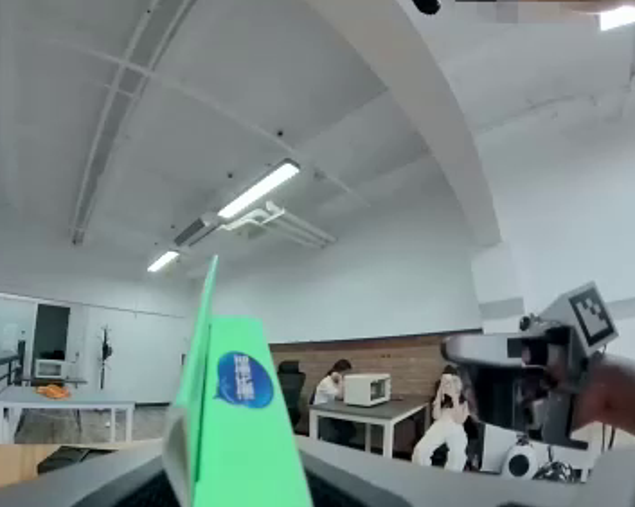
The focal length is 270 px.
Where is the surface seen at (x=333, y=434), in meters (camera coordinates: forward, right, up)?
(2.570, 0.280, -1.880)

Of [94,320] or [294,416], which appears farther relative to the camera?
[94,320]

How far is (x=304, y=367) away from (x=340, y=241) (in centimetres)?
189.2

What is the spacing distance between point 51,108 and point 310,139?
2.735m

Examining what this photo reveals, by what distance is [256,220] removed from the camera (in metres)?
3.214

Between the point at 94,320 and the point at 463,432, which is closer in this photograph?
the point at 463,432

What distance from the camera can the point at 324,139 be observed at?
9.685 ft

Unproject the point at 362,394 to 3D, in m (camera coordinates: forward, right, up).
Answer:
(2.254, 0.450, -1.203)

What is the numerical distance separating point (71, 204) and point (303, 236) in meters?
3.744

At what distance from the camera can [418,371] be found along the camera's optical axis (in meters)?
2.953

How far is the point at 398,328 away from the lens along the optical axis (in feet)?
10.454

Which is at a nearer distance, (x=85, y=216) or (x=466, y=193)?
(x=466, y=193)

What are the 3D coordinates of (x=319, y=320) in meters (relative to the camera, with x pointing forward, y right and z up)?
(3.824, 0.049, -0.938)

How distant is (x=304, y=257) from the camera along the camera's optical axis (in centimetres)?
424.2

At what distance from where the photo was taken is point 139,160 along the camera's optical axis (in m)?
2.826

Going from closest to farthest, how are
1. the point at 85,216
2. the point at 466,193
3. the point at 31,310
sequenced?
1. the point at 466,193
2. the point at 85,216
3. the point at 31,310

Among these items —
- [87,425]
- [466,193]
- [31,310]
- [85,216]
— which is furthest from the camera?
[31,310]

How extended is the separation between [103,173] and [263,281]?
9.917 feet

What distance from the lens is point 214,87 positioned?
223.1 cm

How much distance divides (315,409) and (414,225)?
7.651ft

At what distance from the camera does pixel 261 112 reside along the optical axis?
259.8 cm

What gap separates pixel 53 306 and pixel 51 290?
6.177 feet

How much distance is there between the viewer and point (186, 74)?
2045 millimetres
